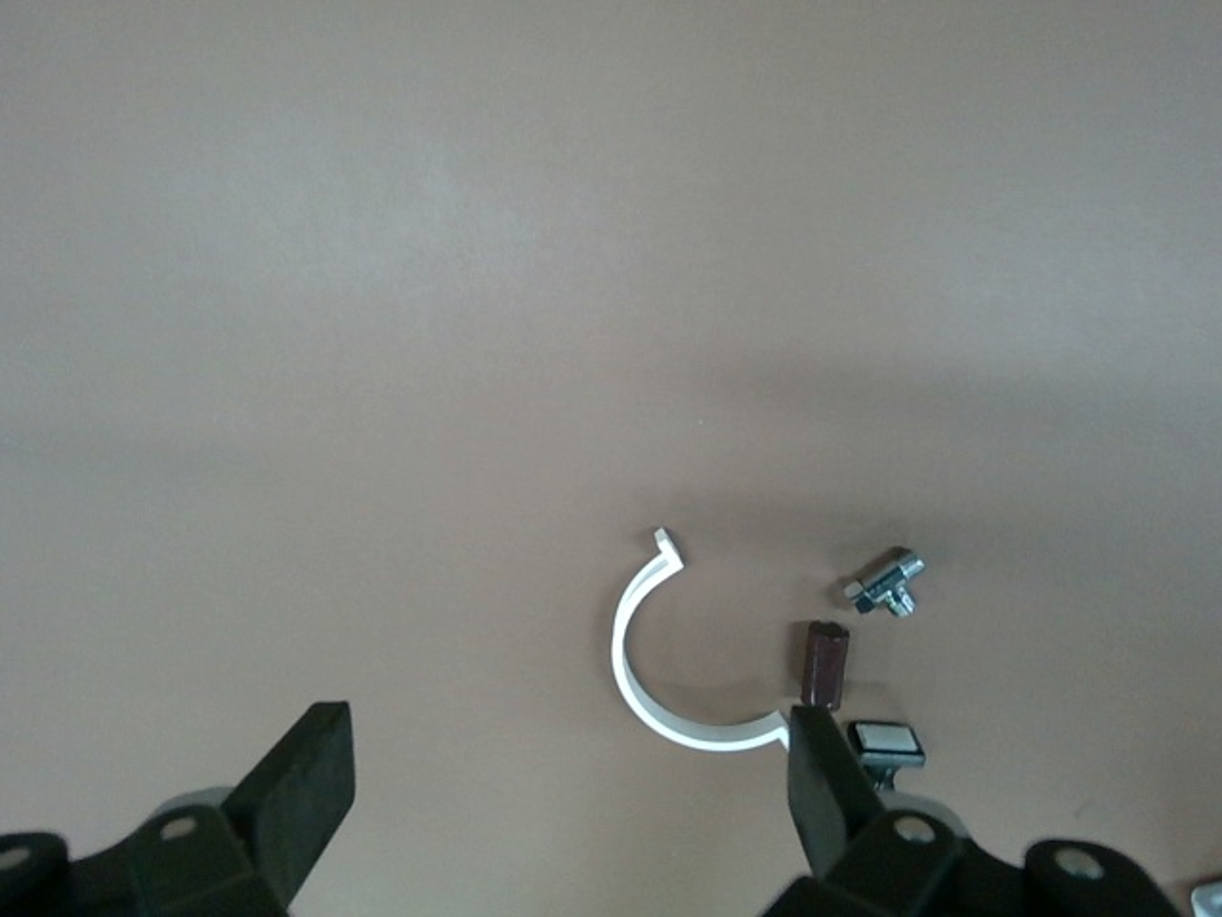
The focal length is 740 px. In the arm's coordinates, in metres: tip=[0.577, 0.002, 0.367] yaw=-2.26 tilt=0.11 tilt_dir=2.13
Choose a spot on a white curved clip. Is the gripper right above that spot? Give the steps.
White curved clip: at (701, 736)
Going straight down, the gripper lands at: (620, 454)
Offset right in the picture ≈ 0.058 m
Offset up in the picture ≈ -0.218 m
Picture right, in the arm's axes = (cos(yaw), sin(yaw)) = (cos(-2.26), sin(-2.26)) = (-0.636, -0.772)
Picture up, in the arm's axes = (-sin(yaw), cos(yaw)) = (0.772, -0.636)
Move = offset right · picture right + offset up · picture up = 0.058 · (-0.636, -0.772) + (-0.218) · (0.772, -0.636) = (-0.205, 0.094) m
Target = tip + move = (0.577, 0.002) + (-0.205, 0.094) = (0.372, 0.096) m
Distance to move = √((-0.205)² + 0.094²) = 0.226 m
Lined up (within 0.02 m)? 0.226 ≥ 0.02, so no
